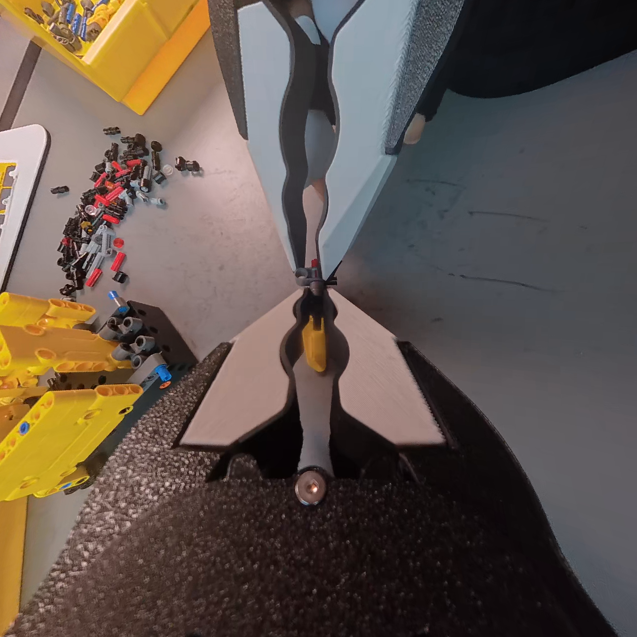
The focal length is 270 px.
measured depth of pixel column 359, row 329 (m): 0.103
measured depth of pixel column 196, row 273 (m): 0.193
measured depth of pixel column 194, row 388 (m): 0.078
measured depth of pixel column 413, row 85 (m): 0.085
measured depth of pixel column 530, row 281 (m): 0.134
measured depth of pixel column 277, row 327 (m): 0.103
